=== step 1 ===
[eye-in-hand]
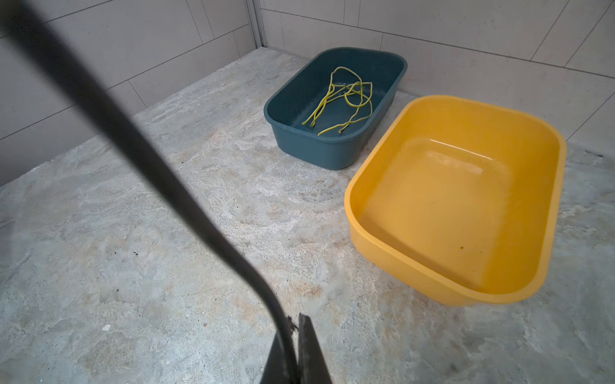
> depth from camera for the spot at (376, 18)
Maybe 0.421 m.
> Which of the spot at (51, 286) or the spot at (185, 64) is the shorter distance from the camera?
It looks like the spot at (51, 286) is nearer.
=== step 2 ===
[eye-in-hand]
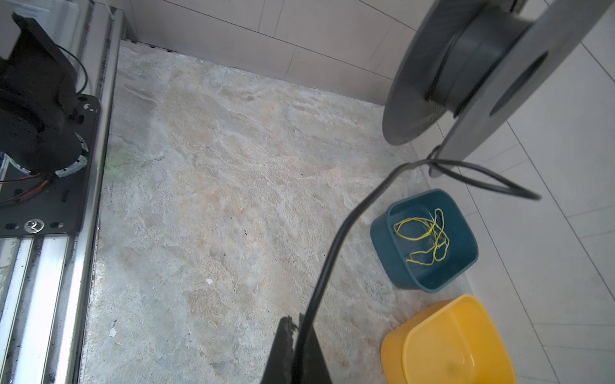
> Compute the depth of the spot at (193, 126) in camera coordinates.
Depth: 0.384 m.
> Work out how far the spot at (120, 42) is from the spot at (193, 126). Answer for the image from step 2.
Somewhere around 0.194 m.
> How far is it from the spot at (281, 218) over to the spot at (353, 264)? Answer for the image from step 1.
It comes to 0.110 m.
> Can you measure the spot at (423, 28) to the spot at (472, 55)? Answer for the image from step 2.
roughly 0.057 m
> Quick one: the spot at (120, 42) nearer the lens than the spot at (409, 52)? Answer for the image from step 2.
no
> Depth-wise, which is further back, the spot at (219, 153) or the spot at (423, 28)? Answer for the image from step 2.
Farther: the spot at (219, 153)
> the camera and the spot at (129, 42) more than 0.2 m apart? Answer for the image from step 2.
yes
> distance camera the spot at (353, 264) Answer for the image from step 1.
It's roughly 0.250 m from the lens.
